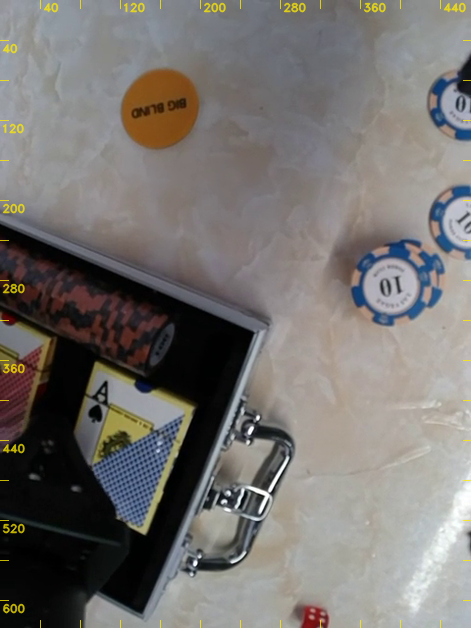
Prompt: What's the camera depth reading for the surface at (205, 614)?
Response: 313mm

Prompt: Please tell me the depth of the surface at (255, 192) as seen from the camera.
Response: 280mm

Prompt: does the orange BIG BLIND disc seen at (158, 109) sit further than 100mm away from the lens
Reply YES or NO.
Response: YES

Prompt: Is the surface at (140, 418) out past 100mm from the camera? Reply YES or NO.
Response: YES

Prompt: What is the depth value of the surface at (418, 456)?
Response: 273mm

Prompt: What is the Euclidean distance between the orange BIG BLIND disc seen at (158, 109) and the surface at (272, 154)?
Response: 75mm

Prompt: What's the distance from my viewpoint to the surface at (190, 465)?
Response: 272mm

